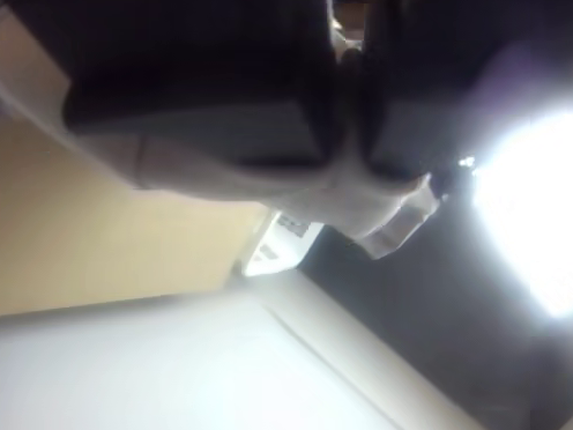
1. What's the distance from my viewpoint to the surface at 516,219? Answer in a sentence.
Measured from the camera, the surface at 516,219 is 94.5 cm away.
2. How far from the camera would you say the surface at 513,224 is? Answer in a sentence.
Along the camera's viewing axis, the surface at 513,224 is 95.0 cm out.
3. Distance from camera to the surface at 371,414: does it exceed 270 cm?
no
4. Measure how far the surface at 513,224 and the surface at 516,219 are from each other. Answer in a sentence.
The direct distance between the surface at 513,224 and the surface at 516,219 works out to 1.9 cm.
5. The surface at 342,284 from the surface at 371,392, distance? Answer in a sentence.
Going straight from the surface at 342,284 to the surface at 371,392 covers 70.1 cm.
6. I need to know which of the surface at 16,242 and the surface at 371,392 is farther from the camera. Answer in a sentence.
In terms of distance to the camera, between the surface at 16,242 and the surface at 371,392 the larger belongs to the surface at 371,392.
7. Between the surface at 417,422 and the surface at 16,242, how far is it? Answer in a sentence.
A string stretched from the surface at 16,242 to the surface at 417,422 would measure 141.1 cm.
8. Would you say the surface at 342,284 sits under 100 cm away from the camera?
no
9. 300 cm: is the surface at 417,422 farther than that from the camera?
no
